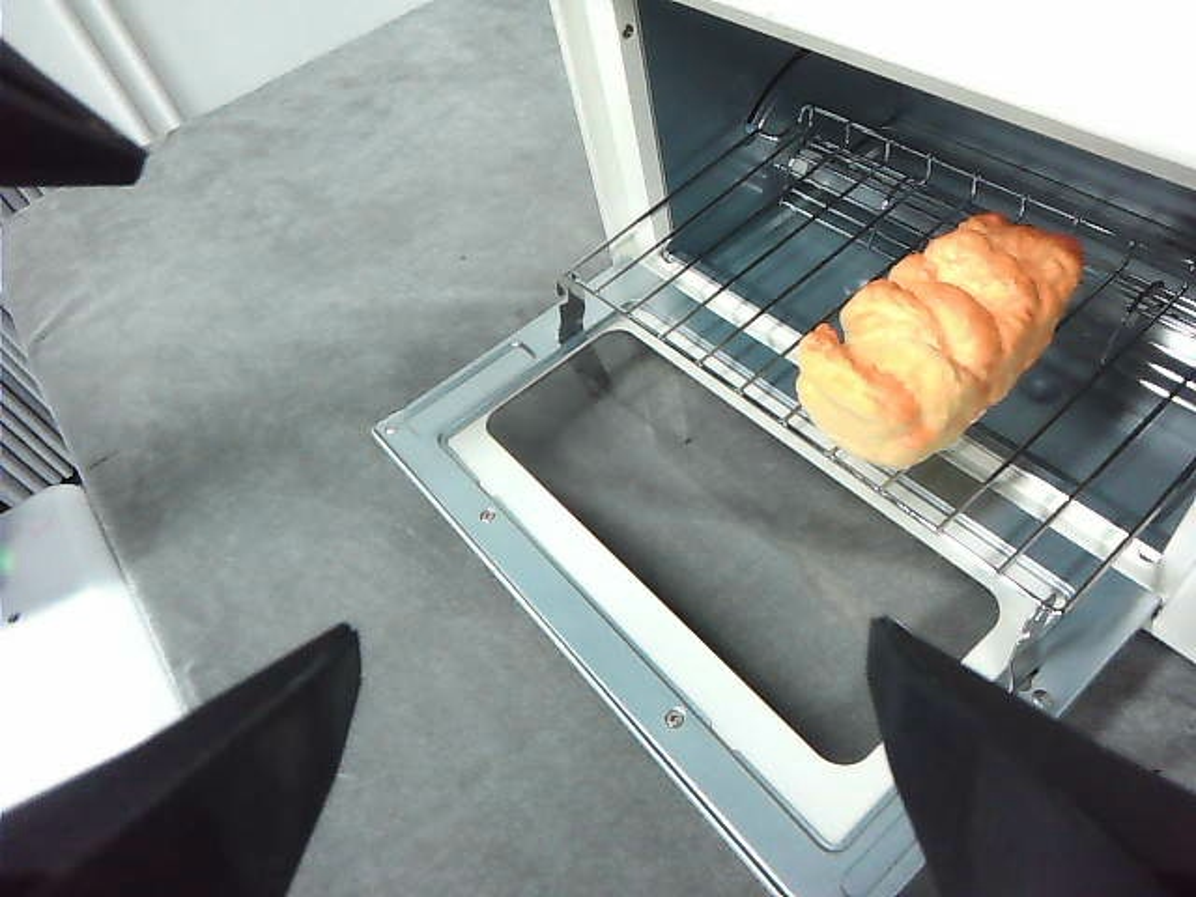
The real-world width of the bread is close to 5.8 centimeters.
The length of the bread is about 10.6 centimeters.
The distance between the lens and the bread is 27.3 centimeters.
